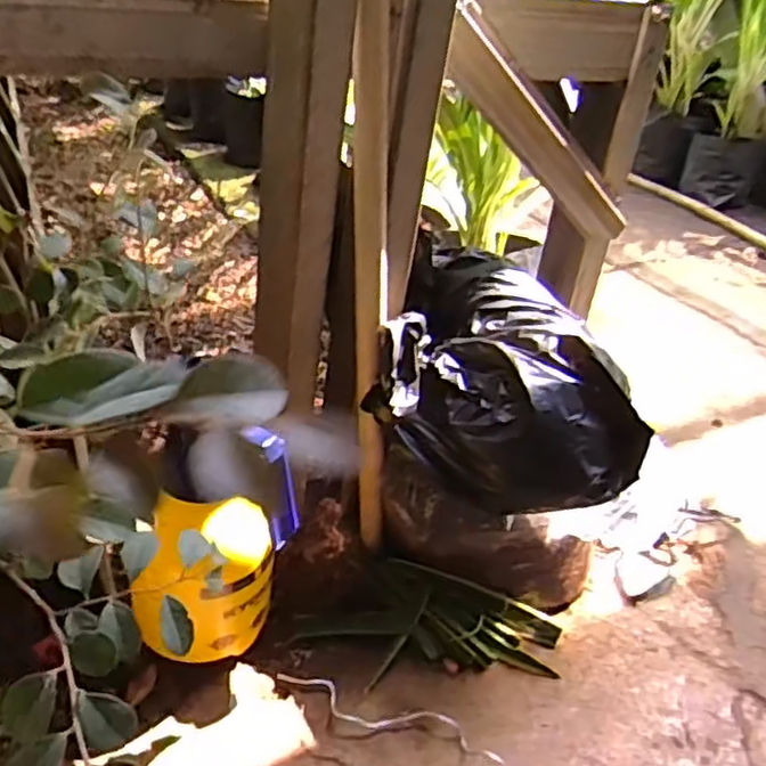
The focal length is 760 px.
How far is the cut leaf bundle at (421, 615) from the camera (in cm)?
78.2
